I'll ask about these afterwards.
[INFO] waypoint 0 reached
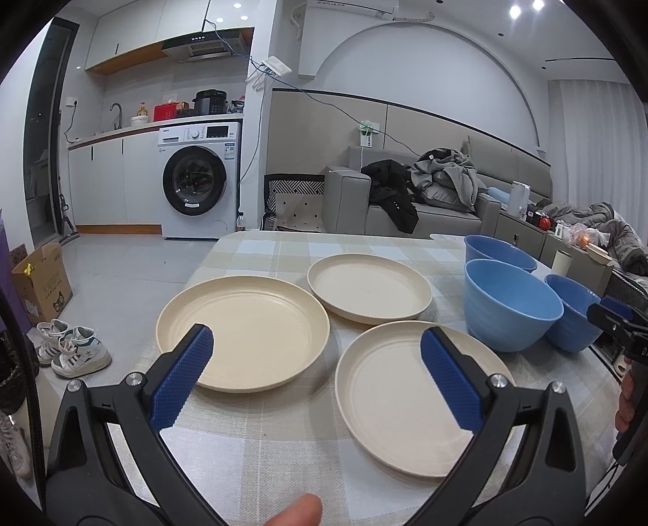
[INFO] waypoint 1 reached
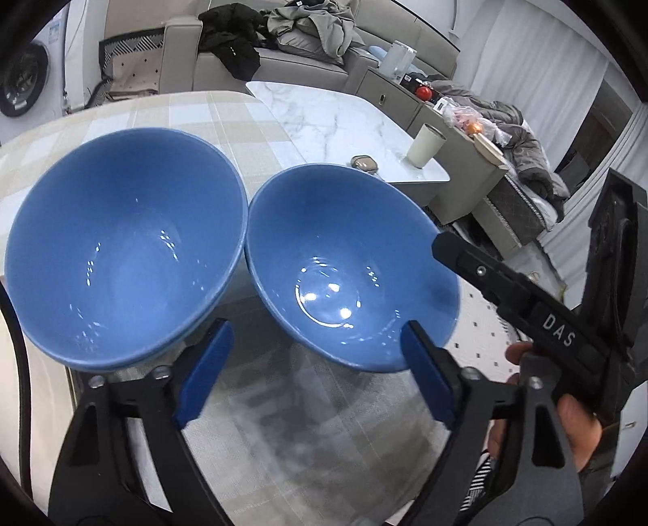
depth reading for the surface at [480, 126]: 1.2 metres.
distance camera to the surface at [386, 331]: 0.2 metres.
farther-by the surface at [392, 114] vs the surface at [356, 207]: 1.3 metres.
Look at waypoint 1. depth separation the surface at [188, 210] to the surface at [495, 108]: 1.5 metres.
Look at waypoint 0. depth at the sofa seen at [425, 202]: 2.1 metres.
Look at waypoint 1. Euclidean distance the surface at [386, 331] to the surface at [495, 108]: 3.0 metres.
